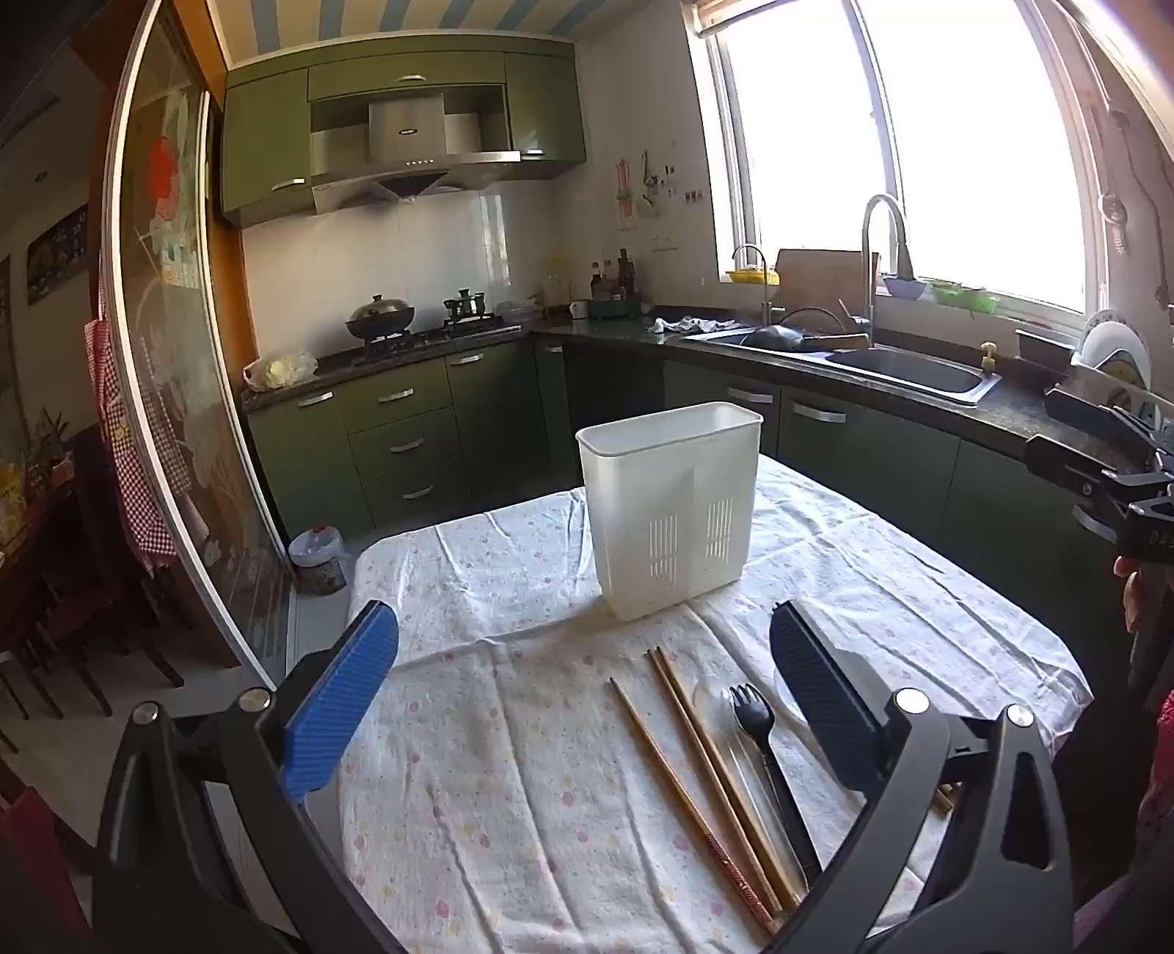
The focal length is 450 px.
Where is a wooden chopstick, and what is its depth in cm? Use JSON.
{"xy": [719, 853], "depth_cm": 17.8}
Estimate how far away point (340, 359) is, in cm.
181.7
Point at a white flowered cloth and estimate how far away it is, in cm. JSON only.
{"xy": [507, 813], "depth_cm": 21.8}
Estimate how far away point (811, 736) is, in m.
0.239
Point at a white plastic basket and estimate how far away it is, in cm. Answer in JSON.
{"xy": [670, 478], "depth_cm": 32.3}
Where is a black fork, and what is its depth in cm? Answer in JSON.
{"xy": [752, 710], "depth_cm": 26.5}
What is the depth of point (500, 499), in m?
2.132
